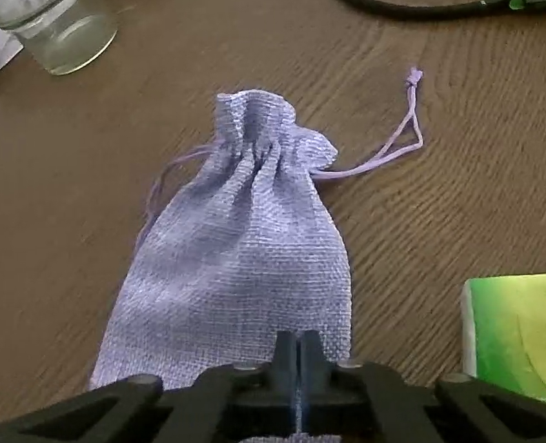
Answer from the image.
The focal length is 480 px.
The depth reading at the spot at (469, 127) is 20.1 cm.
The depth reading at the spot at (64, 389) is 19.0 cm.
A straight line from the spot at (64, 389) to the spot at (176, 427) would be 14.3 cm long.
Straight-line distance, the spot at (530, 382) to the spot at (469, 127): 11.8 cm.
